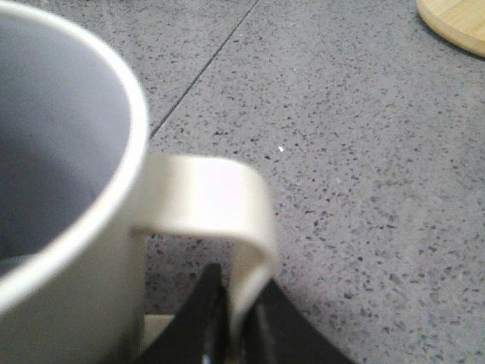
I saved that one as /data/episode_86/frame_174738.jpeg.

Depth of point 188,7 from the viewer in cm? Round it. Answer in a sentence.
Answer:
The distance from the camera to point 188,7 is 31 centimeters.
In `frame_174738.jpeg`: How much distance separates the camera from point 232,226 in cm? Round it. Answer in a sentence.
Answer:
Looking through the camera, point 232,226 is about 8 centimeters away.
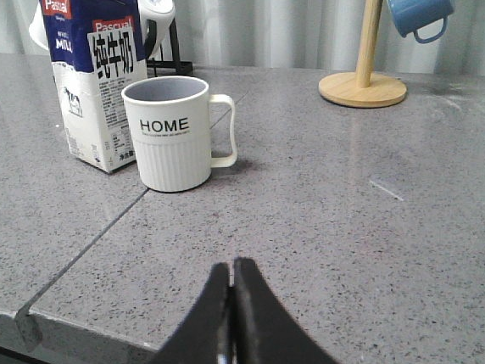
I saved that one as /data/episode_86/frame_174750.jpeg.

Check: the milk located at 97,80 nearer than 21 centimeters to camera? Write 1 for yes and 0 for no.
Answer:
0
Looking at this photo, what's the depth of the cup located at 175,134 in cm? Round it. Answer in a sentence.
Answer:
The picture puts the cup located at 175,134 at a depth of 38 centimeters.
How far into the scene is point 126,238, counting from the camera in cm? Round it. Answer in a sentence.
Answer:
Measured from the camera, point 126,238 is 35 centimeters away.
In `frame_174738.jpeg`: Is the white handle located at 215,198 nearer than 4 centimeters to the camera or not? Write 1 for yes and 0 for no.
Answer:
0
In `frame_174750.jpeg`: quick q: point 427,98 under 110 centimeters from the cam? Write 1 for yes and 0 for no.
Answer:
1
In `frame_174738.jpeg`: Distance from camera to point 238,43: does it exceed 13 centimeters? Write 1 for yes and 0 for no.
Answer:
1
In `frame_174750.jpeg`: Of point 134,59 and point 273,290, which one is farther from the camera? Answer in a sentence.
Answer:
Comparing how far point 273,290 and point 134,59 are from the camera, the farther is point 134,59.
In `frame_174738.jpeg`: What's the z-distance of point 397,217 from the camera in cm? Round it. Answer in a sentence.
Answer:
From where the picture was taken, point 397,217 is about 17 centimeters away.
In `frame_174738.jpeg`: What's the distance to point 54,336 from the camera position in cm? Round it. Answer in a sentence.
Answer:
The camera is separated from point 54,336 by 7 centimeters.
